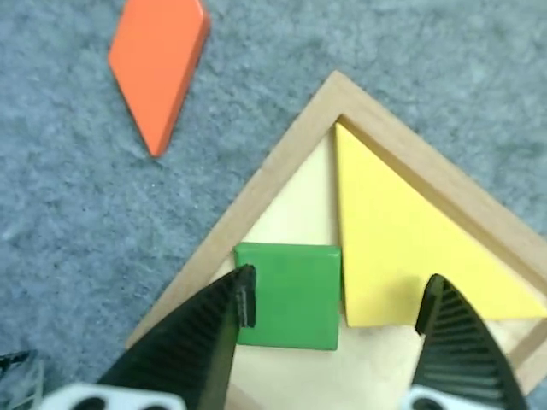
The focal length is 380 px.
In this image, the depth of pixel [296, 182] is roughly 13.3 cm.
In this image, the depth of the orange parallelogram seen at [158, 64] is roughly 12.2 cm.
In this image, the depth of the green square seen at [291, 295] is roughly 13.0 cm.
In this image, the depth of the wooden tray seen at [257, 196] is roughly 12.9 cm.
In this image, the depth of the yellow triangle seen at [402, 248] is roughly 12.7 cm.
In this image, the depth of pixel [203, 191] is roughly 13.7 cm.
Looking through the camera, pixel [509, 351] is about 13.8 cm away.
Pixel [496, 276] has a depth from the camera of 12.7 cm.
